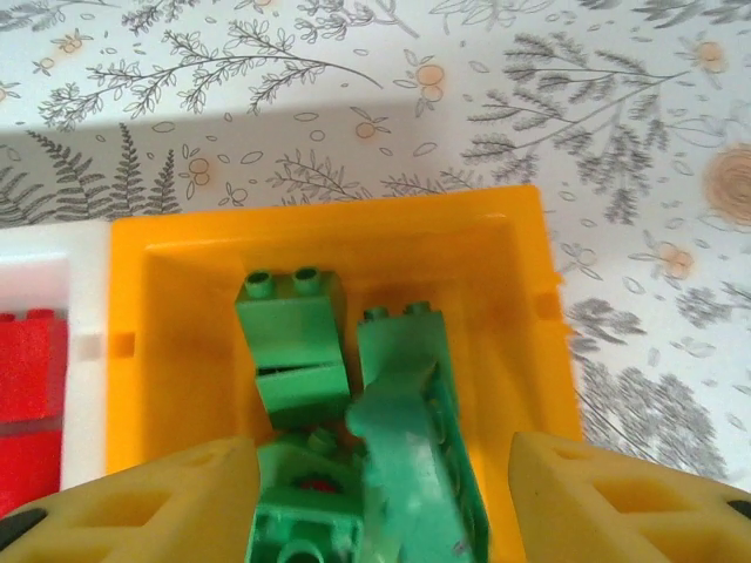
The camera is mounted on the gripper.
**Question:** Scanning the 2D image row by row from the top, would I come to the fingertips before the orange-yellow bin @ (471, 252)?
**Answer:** No.

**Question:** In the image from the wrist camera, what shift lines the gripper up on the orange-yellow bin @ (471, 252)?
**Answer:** 3.0 centimeters right / 1.5 centimeters up.

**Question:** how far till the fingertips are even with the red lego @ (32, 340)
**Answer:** ~8.2 centimeters.

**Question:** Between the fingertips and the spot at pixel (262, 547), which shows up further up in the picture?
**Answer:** The fingertips.

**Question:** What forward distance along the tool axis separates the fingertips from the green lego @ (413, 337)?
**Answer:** ~6.9 centimeters.

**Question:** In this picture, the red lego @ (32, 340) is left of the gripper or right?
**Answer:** Left.

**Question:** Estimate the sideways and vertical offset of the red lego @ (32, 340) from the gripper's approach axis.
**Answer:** 13.6 centimeters left / 2.4 centimeters down.

